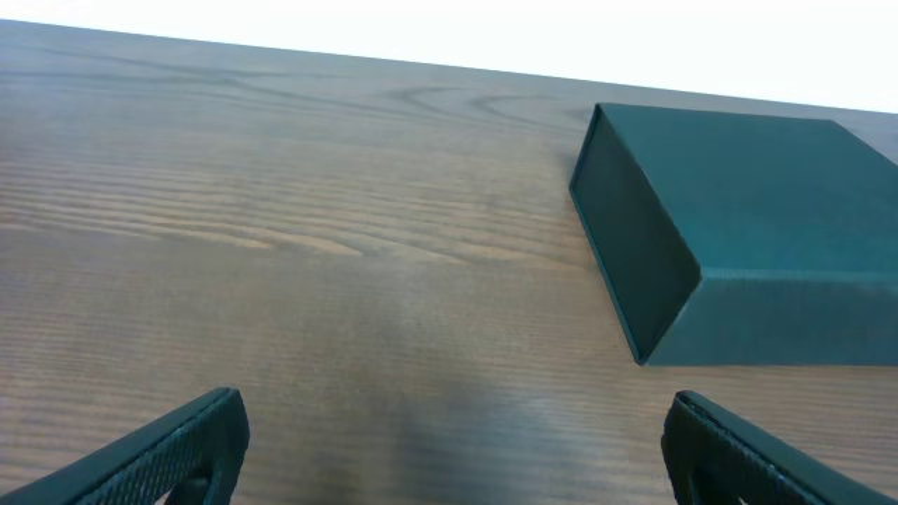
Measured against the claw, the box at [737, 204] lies right.
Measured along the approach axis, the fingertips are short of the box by 17.6 centimetres.
